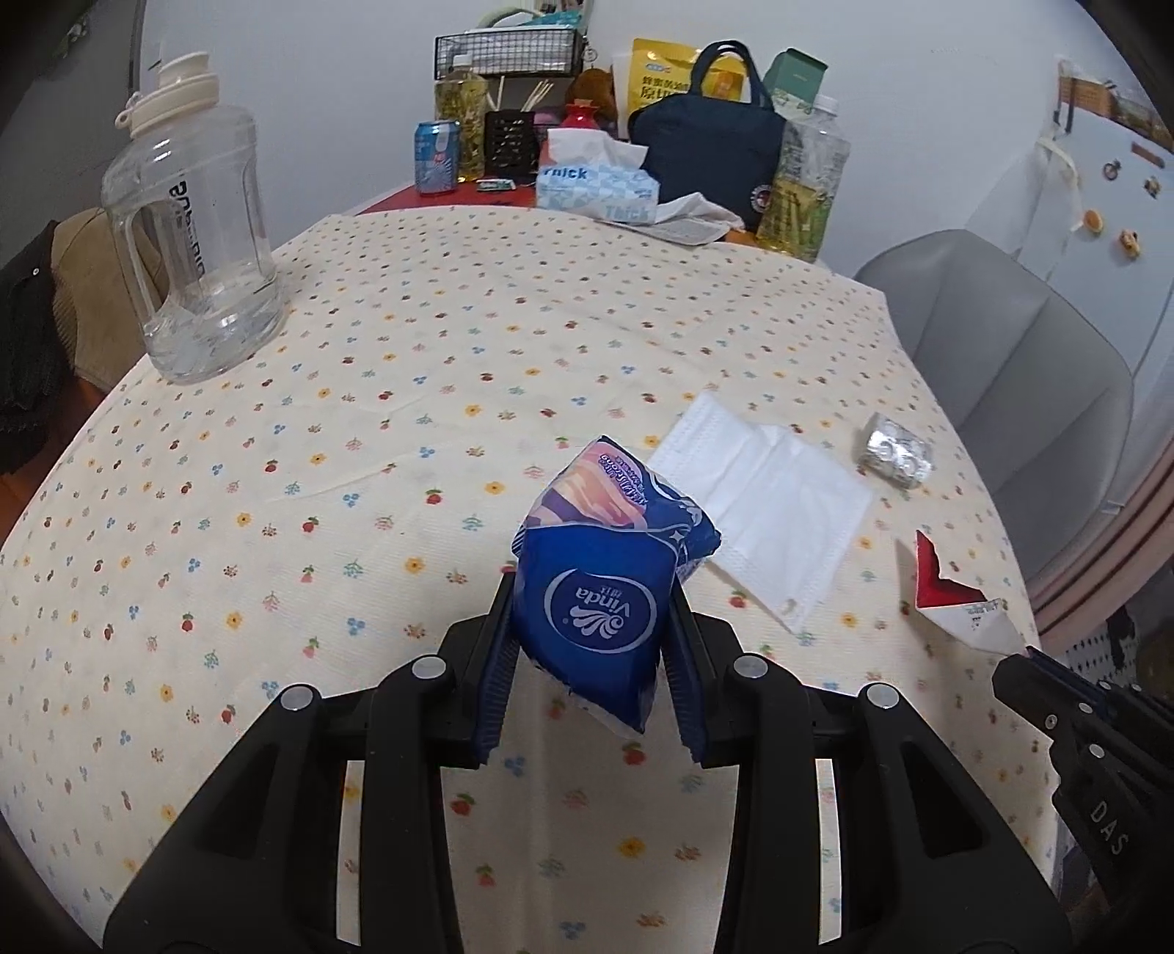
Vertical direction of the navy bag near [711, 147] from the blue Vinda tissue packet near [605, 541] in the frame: up
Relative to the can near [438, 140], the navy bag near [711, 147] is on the right in the image.
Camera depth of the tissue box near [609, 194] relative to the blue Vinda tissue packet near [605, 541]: farther.
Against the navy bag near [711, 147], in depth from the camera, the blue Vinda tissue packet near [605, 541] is closer.
